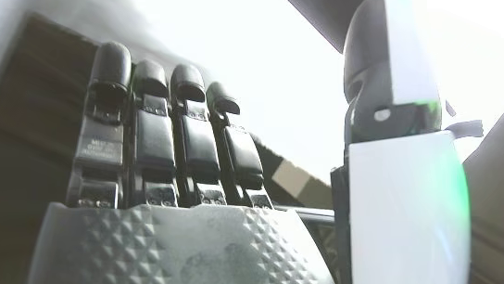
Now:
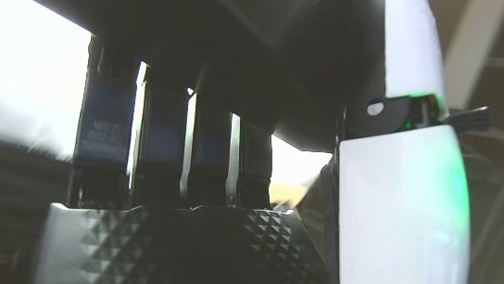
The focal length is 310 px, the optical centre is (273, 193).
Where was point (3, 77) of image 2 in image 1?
[229, 69]
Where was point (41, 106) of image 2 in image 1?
[242, 92]
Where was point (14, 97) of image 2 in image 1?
[230, 83]
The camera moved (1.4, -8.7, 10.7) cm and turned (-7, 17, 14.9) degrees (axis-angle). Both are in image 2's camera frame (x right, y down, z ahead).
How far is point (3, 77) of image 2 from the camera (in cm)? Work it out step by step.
In image 1: (229, 69)
Lens distortion: too large to triangulate
Depth by eye ≈ 28.8 cm
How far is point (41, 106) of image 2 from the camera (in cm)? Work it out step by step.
In image 1: (242, 92)
Lens distortion: too large to triangulate
Depth by eye ≈ 32.2 cm
